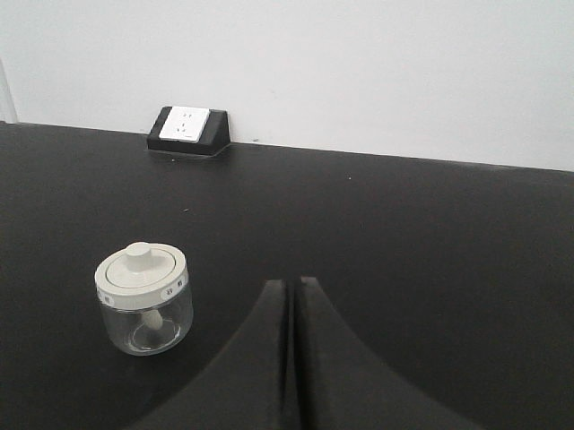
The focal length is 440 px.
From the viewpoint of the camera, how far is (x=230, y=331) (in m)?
0.449

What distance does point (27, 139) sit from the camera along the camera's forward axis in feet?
3.259

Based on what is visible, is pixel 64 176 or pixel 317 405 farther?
pixel 64 176

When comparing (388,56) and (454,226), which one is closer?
(454,226)

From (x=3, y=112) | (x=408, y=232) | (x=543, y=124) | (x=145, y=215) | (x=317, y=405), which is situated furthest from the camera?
(x=3, y=112)

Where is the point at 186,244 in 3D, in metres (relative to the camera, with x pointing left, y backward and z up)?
(0.136, -0.600, -0.060)

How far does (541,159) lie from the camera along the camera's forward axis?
80.3cm

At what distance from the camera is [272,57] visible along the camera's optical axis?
846 mm

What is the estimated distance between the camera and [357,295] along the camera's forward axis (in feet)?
1.637

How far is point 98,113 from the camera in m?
1.025

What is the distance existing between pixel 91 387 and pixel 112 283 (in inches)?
3.71

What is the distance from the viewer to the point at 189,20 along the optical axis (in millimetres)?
857

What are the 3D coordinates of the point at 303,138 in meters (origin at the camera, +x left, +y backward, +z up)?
(-0.034, -0.909, 0.127)

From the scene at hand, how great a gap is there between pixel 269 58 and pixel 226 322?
555 mm

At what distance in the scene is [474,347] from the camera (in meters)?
0.429

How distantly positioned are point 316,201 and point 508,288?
0.301m

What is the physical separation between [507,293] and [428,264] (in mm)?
91

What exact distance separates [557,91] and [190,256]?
650 mm

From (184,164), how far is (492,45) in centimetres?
57.6

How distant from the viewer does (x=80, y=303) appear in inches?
19.58

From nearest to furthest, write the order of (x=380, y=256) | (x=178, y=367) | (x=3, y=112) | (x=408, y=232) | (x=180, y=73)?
1. (x=178, y=367)
2. (x=380, y=256)
3. (x=408, y=232)
4. (x=180, y=73)
5. (x=3, y=112)

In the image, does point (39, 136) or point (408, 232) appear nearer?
point (408, 232)

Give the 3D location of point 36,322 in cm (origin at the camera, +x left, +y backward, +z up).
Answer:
(26.4, -47.2, -12.9)
